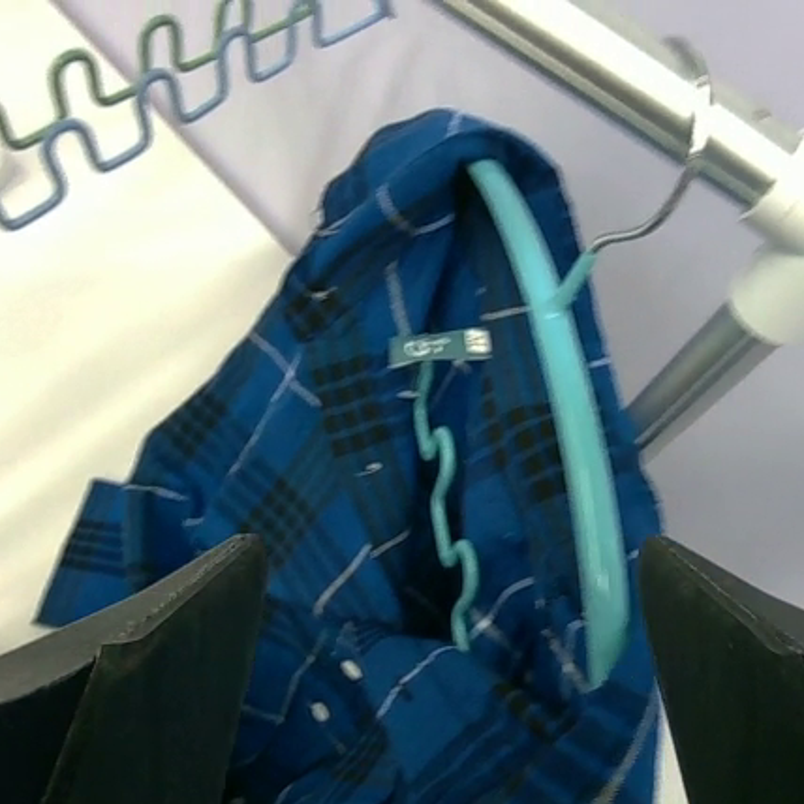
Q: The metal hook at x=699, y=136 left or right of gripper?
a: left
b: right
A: b
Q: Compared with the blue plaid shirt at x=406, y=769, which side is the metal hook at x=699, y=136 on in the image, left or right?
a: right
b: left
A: a
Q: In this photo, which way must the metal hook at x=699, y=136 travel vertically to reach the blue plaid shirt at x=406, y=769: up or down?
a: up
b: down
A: b
